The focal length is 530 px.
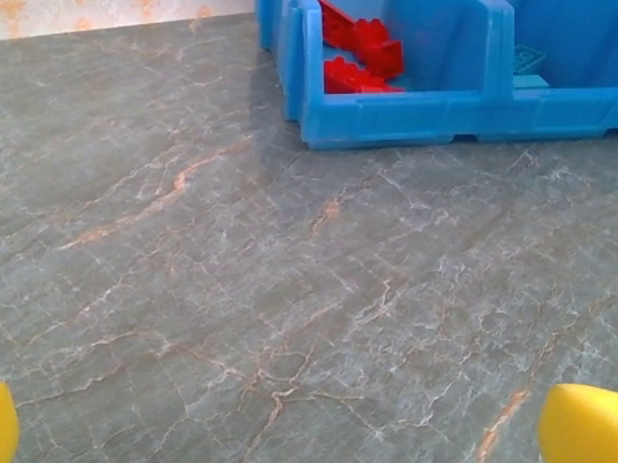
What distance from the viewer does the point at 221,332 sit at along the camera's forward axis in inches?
11.72

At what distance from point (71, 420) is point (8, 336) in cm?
6.5

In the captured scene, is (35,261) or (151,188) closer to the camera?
(35,261)

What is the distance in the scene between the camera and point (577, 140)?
491 mm

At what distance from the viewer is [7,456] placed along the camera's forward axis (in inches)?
3.56

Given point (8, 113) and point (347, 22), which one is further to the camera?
point (347, 22)

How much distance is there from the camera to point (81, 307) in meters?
0.30

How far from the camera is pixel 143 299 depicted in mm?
306

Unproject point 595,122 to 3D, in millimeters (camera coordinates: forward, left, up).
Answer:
(464, -244, 93)

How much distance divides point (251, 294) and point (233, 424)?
8.2cm

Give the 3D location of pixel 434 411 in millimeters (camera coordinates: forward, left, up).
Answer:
(282, -65, -93)

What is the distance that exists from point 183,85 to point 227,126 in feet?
0.26

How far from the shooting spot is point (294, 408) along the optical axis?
0.891ft

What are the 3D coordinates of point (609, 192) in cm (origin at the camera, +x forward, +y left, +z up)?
(44.0, -24.1, 3.2)

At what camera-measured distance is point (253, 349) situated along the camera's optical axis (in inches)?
11.53

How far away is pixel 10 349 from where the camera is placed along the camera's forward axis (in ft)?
0.89

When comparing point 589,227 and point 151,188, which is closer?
point 151,188

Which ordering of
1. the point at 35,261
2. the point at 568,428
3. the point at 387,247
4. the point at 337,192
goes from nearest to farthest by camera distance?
the point at 568,428 < the point at 35,261 < the point at 387,247 < the point at 337,192

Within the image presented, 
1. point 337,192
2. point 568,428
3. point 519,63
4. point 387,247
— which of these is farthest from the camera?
point 519,63

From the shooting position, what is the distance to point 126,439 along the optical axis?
0.814 ft

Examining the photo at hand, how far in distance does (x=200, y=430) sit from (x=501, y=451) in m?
0.15

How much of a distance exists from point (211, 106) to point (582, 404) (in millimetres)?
419

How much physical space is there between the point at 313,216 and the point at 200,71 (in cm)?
22.3
